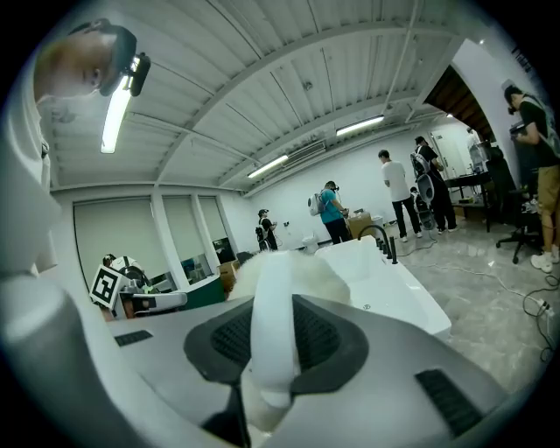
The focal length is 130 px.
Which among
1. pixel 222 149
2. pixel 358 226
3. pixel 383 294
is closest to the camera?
pixel 383 294

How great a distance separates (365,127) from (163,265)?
5.725 metres

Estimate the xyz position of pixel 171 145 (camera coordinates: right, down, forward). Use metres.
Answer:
(-1.728, -1.301, 1.540)

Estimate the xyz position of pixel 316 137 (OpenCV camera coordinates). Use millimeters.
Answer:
(885, -2258, 2888)

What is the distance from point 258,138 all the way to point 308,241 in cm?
277.0

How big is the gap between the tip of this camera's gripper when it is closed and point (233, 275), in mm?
2678

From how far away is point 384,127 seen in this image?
2.615m

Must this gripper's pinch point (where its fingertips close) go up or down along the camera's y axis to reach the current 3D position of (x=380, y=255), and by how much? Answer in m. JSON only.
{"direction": "down", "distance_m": 0.179}

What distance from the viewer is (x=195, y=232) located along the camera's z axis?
8.947 feet

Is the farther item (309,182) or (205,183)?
(309,182)

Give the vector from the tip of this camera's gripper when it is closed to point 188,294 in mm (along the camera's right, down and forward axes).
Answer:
(-1344, 923, 1475)

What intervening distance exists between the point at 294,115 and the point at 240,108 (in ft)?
3.368

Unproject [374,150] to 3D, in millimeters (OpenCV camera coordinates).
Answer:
(2686, -2220, 3041)

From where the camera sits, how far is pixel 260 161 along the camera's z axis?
2898 mm

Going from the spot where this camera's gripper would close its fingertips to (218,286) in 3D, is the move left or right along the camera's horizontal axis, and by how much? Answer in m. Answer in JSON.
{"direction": "left", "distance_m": 1.142}

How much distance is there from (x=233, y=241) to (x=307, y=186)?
274.3cm

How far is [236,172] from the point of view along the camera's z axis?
9.831 ft

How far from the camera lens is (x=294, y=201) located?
4148 mm

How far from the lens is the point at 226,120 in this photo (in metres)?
1.608

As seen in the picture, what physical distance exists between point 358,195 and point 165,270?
486.8 cm

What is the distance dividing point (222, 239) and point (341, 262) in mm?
2976

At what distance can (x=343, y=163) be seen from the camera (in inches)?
135.87

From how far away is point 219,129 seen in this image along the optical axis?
1.733m

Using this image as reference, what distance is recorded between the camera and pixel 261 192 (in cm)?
454.1

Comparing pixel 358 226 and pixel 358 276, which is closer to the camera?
pixel 358 276

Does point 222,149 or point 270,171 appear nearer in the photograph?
point 222,149

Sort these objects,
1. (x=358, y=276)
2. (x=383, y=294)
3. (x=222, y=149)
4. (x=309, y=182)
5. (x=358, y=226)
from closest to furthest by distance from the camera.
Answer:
(x=383, y=294) → (x=358, y=276) → (x=222, y=149) → (x=358, y=226) → (x=309, y=182)
